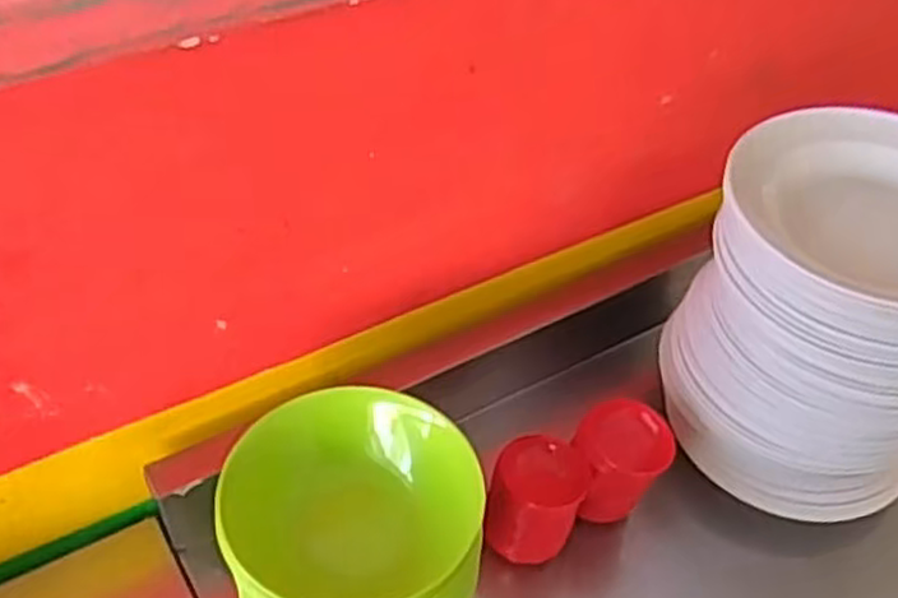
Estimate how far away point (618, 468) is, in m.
0.73
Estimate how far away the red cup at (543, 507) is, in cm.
75.7
